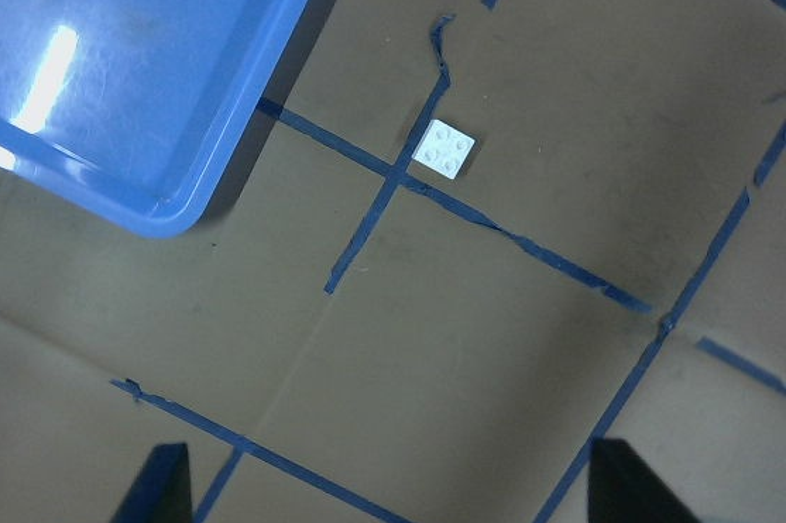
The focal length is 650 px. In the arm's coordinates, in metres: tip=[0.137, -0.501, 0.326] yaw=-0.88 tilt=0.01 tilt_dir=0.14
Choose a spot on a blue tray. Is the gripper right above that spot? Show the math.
Blue tray: at (88, 33)
Spot straight below the gripper: (353, 258)
Error right in the picture ≈ -0.187 m
Error up in the picture ≈ 0.168 m
Picture right, in the arm's axes = (cos(yaw), sin(yaw)) = (cos(-0.88), sin(-0.88)) = (0.637, -0.771)
Picture up, in the arm's axes = (-sin(yaw), cos(yaw)) = (0.771, 0.637)
Move = error right × picture right + error up × picture up = -0.187 × (0.637, -0.771) + 0.168 × (0.771, 0.637) = (0.010, 0.251) m
Target = tip + move = (0.137, -0.501) + (0.010, 0.251) = (0.147, -0.250) m
Length of the move = √(0.010² + 0.251²) = 0.251 m
Lined up (within 0.02 m)? 0.251 ≥ 0.02, so no
